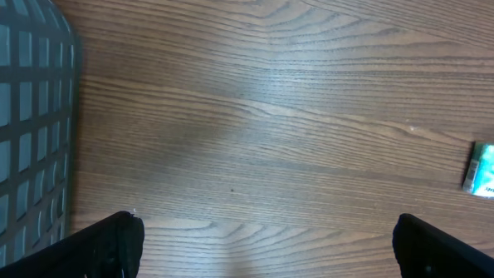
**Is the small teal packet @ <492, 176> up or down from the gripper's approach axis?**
Move the gripper down.

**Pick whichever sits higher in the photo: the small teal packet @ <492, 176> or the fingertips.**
The small teal packet @ <492, 176> is higher in the photo.

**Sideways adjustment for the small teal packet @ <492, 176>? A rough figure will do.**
Best guess: 32 cm right.

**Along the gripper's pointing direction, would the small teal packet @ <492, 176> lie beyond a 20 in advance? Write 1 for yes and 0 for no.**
0

